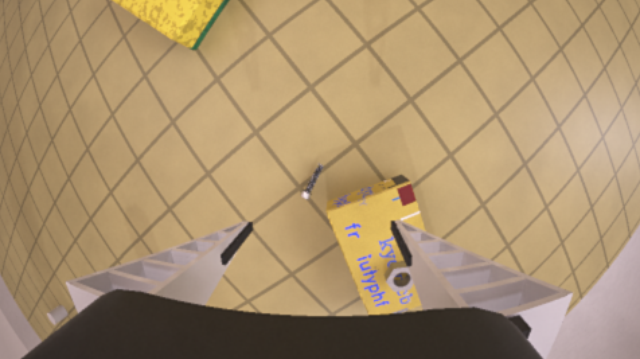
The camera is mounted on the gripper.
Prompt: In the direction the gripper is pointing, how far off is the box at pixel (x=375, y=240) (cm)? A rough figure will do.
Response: 3

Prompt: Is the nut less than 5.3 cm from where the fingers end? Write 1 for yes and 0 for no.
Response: 0

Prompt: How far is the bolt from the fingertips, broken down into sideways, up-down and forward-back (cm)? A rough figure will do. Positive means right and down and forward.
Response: (-1, -1, 4)

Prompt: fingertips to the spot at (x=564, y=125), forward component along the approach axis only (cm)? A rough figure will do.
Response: 5

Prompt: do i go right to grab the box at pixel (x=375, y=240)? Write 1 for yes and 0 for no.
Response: 1

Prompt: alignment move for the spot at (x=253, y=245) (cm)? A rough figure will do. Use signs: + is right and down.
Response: (-5, 3)

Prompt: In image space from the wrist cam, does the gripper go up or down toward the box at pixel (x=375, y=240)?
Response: down

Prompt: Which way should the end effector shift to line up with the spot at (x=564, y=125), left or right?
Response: right

